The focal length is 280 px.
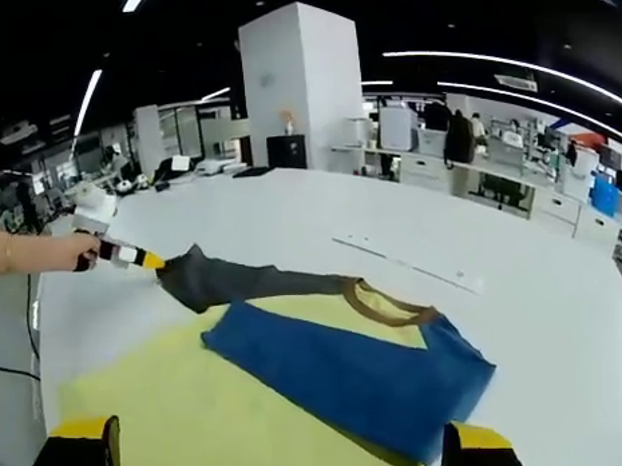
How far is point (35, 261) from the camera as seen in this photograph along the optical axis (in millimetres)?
258

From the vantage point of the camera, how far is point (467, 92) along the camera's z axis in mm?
5308

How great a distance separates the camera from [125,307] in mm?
373

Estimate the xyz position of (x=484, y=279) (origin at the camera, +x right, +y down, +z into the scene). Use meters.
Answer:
(0.307, 0.065, 0.426)

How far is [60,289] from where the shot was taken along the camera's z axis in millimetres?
438

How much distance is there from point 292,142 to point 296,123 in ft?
0.781

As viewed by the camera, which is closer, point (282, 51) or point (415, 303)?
point (415, 303)

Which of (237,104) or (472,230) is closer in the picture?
(472,230)

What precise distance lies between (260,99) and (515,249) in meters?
3.096

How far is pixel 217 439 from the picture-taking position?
185 mm

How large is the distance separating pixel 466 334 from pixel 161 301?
0.443 m

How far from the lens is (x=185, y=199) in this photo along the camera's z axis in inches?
40.34

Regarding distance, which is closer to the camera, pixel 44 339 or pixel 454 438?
pixel 454 438

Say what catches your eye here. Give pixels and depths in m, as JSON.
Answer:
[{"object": "yellow template sheet", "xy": [213, 465], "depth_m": 0.161}, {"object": "dark grey sleeve", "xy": [226, 278], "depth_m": 0.435}, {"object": "brown collar", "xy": [387, 301], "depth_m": 0.371}, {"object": "strip", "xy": [418, 265], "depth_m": 0.474}]

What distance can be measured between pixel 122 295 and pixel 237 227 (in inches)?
12.82

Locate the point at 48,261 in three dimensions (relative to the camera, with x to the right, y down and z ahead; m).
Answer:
(-0.374, 0.017, 0.278)

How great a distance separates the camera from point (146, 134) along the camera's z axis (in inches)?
197.99

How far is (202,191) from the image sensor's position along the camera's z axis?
113.3 centimetres
